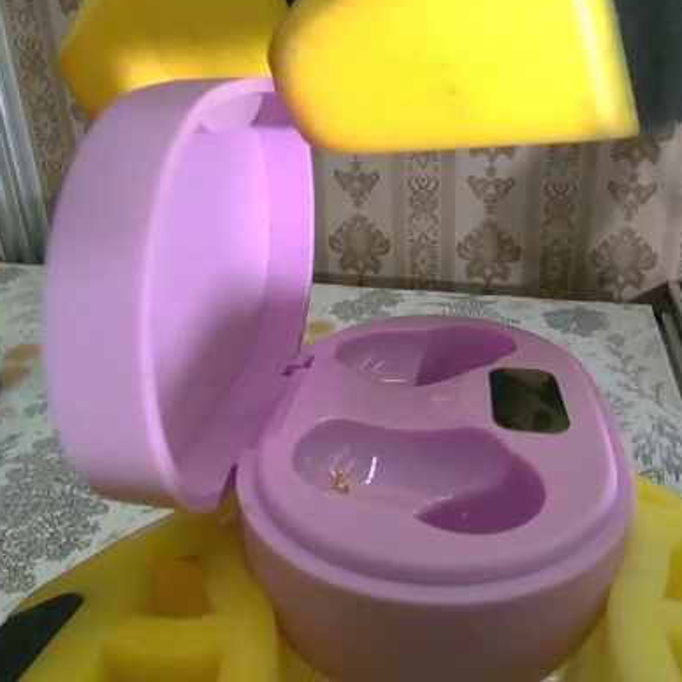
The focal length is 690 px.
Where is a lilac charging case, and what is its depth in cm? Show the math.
Position in the image: (429, 540)
Edge pixels: (67, 179), (578, 645)
Apparent size = √((578 − 67)² + (645 − 179)²) = 692 px
Real size ≈ 5.6 cm
Distance = focal length × real size ÷ apparent size = 690 × 5.6 ÷ 692 = 5.6 cm
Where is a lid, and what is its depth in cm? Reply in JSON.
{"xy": [183, 229], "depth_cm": 6.7}
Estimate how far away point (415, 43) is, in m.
0.071
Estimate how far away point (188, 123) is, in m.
0.053
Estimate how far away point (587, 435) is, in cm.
7.0
